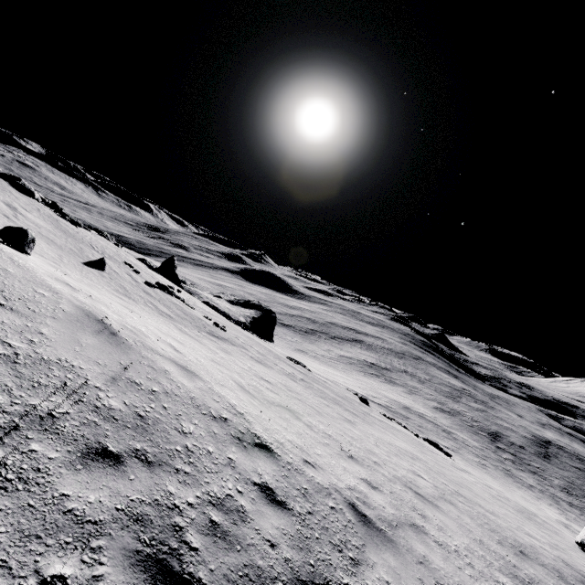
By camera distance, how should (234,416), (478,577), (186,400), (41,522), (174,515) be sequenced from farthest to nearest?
(478,577) → (234,416) → (186,400) → (174,515) → (41,522)

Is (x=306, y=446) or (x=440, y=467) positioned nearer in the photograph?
(x=306, y=446)

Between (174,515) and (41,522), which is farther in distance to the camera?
(174,515)

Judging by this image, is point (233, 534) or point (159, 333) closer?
point (233, 534)

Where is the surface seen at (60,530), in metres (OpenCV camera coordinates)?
(-1.77, 1.82, 2.23)

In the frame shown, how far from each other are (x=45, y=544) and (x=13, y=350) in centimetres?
225

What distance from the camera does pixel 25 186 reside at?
49.4 ft

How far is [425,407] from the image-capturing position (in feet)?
141

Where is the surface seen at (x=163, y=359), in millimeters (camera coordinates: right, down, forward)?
(-2499, 1298, 5652)

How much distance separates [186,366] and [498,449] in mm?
47896

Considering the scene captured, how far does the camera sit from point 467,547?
23.2 feet

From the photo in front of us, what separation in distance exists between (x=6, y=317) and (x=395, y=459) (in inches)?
463

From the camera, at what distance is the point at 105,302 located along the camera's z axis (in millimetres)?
6516

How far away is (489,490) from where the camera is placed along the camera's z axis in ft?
47.2

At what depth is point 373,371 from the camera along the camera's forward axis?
56438 millimetres

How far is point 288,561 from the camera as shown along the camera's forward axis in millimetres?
3428

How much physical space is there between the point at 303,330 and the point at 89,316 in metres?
70.9

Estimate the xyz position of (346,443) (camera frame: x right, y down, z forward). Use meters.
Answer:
(1.72, 4.80, 9.27)

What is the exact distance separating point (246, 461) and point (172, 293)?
1484 cm

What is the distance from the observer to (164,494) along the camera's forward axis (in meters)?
3.11

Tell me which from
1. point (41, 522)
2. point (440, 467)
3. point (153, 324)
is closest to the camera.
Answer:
point (41, 522)

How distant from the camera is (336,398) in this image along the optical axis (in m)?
16.3

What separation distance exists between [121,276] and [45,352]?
1065 centimetres
